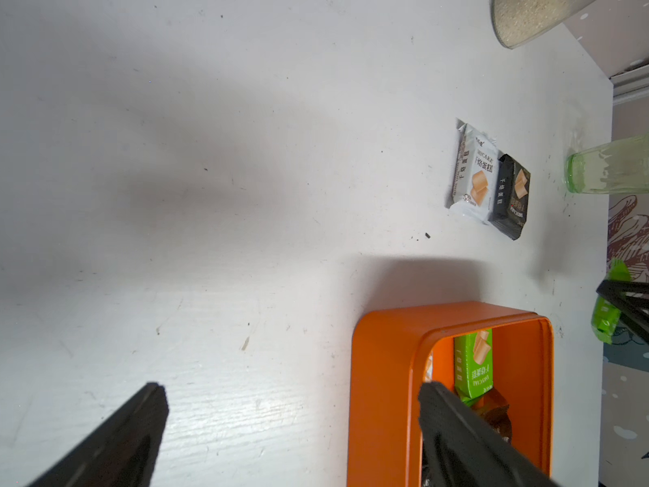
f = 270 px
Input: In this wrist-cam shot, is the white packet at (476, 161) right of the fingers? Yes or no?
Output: Yes.
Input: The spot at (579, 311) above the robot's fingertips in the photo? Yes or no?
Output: Yes.
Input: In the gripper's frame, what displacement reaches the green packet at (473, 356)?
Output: 6.5 inches right, then 4.6 inches down, then 4.6 inches forward.
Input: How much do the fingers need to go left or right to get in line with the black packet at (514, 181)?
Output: 9.6 inches right.
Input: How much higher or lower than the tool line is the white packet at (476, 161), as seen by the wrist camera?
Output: 1.2 inches up.
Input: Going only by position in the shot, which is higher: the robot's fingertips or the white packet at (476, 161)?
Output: The white packet at (476, 161).
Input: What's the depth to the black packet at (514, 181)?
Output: 11.9 inches.
